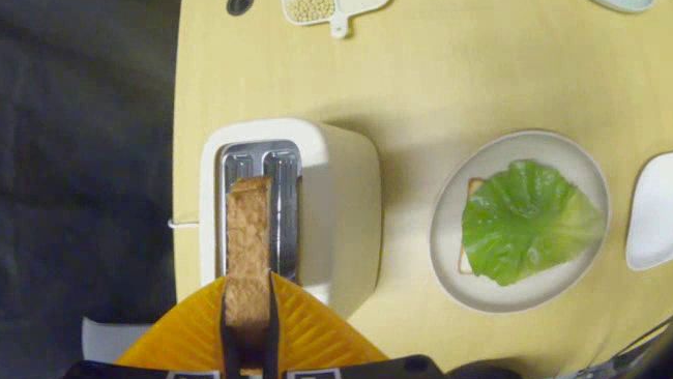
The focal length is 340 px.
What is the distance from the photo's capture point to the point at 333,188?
0.23m

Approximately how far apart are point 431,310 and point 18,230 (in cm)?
69.3

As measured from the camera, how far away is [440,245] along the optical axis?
35.4 cm

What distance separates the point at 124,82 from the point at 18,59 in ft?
0.78

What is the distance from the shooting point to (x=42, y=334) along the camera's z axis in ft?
1.54

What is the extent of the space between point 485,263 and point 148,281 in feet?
2.48

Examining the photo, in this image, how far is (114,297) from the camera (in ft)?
2.12

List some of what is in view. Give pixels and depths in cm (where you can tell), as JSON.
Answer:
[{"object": "round grey plate", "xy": [494, 282], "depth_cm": 33.7}, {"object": "white toaster", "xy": [339, 198], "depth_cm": 24.1}, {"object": "yellow table", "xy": [462, 74], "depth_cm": 34.7}, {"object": "small white tray", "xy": [663, 210]}, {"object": "leafy greens", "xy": [527, 221], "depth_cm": 31.1}]

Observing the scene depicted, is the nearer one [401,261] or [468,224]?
[468,224]

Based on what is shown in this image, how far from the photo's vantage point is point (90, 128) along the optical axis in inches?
20.38

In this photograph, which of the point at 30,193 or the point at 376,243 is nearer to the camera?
the point at 376,243

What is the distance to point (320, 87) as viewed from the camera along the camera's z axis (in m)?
0.41

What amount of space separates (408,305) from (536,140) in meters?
0.25

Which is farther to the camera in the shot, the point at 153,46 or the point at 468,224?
the point at 153,46

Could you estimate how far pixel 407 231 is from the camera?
1.249ft

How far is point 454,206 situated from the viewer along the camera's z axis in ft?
1.14

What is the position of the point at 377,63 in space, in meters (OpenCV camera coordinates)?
(0.055, -0.169, 0.381)

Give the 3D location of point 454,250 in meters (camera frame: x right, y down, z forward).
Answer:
(0.130, 0.077, 0.351)
